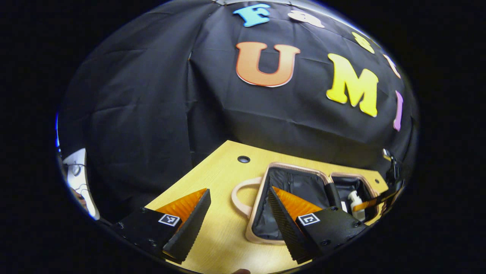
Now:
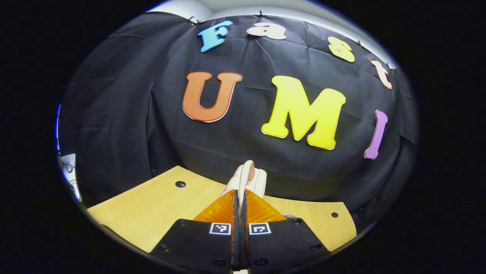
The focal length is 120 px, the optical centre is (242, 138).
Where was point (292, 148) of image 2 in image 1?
[350, 113]
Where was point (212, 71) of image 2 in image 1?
[267, 42]
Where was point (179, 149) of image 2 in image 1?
[233, 120]
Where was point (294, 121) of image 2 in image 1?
[350, 90]
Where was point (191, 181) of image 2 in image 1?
[253, 155]
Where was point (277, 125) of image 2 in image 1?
[339, 91]
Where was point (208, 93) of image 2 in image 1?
[267, 60]
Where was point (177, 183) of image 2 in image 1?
[239, 159]
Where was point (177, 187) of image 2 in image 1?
[241, 162]
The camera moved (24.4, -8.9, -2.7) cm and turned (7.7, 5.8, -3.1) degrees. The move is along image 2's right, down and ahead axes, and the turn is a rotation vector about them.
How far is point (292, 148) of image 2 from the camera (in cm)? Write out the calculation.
In image 1: (350, 113)
Lens distortion: too large to triangulate
Depth by eye ≈ 44.5 cm
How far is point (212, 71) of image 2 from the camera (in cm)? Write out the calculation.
In image 1: (267, 42)
Lens distortion: too large to triangulate
Depth by eye ≈ 48.4 cm
